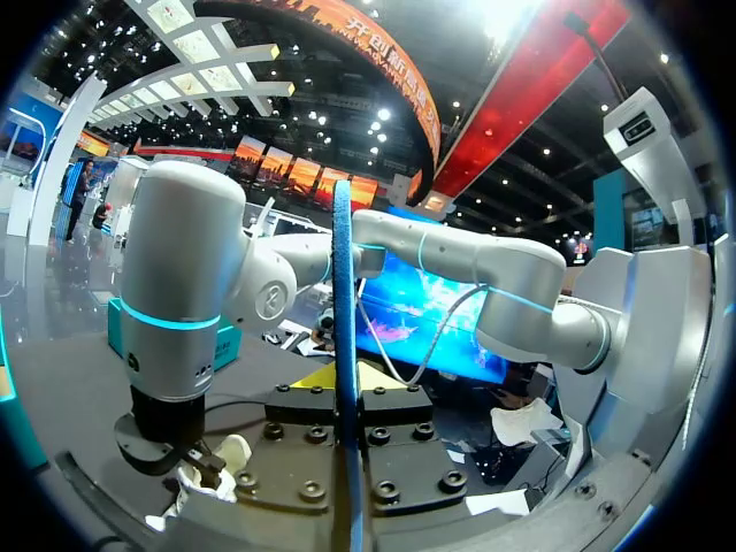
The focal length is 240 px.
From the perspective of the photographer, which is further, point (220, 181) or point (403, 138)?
point (403, 138)

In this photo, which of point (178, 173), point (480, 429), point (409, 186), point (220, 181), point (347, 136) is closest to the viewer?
point (178, 173)

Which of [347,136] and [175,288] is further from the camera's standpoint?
[347,136]

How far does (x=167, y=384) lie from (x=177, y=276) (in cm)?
8.9

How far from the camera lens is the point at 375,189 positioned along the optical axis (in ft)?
22.059

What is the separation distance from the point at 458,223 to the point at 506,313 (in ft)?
24.232

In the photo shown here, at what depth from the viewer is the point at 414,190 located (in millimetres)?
6121

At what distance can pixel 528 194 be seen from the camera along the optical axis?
5.027 m

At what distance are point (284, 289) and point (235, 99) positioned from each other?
278.59 inches

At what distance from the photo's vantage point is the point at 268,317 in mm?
246

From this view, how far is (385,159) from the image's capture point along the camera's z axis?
242.48 inches

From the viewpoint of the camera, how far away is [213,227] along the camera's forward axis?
0.139 metres

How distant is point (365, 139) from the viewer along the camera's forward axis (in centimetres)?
559.4

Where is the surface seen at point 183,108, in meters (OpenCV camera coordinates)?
(-5.173, -4.887, 4.420)

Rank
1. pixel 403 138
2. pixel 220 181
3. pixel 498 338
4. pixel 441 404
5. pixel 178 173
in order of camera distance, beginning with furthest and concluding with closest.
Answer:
1. pixel 403 138
2. pixel 441 404
3. pixel 498 338
4. pixel 220 181
5. pixel 178 173

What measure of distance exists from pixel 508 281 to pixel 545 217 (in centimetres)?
738.5

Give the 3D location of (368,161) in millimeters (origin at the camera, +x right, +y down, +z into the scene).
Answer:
(257, -3313, 6573)

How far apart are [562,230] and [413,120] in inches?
207.83

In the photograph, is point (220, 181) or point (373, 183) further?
point (373, 183)

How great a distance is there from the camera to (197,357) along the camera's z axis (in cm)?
14.9

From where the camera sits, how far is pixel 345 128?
17.610 feet

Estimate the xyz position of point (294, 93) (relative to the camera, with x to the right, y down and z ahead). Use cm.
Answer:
(-151.7, -425.4, 440.1)

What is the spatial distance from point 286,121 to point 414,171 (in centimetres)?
379.4
